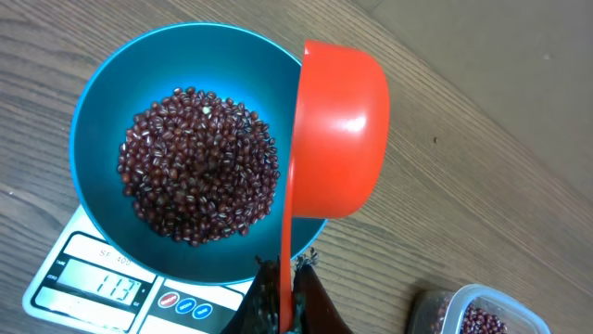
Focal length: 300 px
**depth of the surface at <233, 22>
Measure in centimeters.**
That's 31.8 cm.

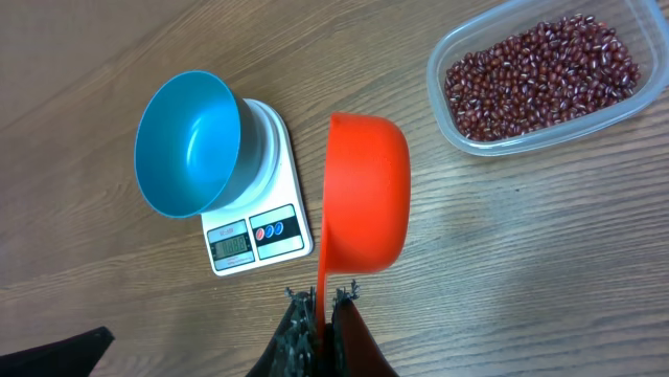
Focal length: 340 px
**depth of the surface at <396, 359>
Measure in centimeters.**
That's 35.1 cm.

